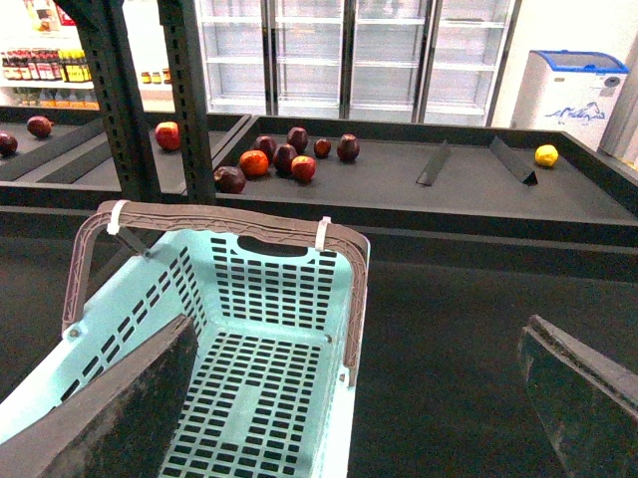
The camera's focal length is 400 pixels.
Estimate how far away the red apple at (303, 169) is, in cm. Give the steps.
Physical size ≈ 7.3 cm
Edge pixels: (303, 156), (303, 181)
Apparent size = 181 − 156 = 25 px
Distance = focal length × physical size ÷ apparent size = 400 × 7.3 ÷ 25 = 116.8 cm
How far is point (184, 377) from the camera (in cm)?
9.3
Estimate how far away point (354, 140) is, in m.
1.31
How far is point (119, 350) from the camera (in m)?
0.44
